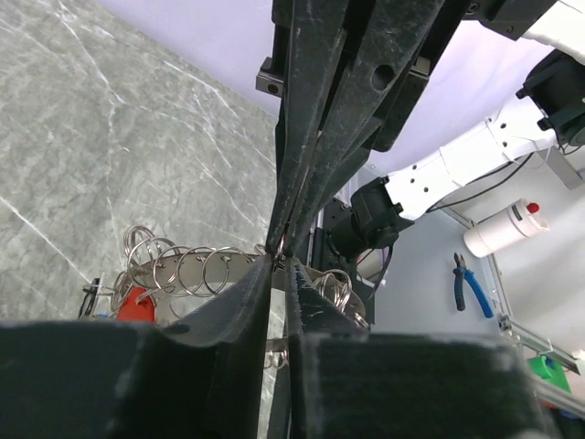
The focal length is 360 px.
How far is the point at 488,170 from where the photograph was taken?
43.8 centimetres

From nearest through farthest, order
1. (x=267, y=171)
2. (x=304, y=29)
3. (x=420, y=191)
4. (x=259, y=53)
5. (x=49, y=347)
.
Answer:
(x=49, y=347), (x=304, y=29), (x=420, y=191), (x=267, y=171), (x=259, y=53)

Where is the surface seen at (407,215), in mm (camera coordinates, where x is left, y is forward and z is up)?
(-160, 493, 9)

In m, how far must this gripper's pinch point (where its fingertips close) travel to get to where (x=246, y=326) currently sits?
0.071

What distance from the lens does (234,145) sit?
599mm

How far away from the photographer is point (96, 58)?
20.73 inches

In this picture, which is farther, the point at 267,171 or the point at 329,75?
the point at 267,171

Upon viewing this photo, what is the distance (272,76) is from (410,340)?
0.565 feet

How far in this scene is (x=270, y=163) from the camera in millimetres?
630

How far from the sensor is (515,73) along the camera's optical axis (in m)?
0.650

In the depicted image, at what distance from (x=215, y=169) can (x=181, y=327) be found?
494mm

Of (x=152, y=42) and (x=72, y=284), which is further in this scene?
(x=152, y=42)

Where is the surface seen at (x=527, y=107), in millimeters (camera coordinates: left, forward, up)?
(-267, 399, 129)

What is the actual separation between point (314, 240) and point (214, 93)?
0.320 metres

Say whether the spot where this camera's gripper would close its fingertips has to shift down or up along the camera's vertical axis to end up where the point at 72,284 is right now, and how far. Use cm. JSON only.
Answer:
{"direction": "down", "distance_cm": 4.6}

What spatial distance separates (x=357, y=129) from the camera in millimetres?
132

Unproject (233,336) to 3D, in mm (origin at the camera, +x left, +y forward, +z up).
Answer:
(11, 70, -22)

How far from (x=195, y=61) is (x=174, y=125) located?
20.6 centimetres

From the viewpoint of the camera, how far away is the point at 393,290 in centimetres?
63.7

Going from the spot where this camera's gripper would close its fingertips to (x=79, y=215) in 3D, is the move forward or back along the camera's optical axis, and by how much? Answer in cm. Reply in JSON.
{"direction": "forward", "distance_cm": 24.7}

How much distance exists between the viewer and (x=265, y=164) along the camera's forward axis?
24.43 inches

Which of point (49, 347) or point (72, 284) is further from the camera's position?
point (72, 284)

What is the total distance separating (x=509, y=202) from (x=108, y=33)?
97.7cm

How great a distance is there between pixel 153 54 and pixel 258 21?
19.1 cm

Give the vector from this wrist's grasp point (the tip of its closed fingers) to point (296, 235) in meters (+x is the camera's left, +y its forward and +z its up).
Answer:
(-0.008, -0.003, 0.012)

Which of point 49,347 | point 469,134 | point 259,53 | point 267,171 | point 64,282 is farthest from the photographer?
point 259,53

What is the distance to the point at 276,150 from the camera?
17.9 centimetres
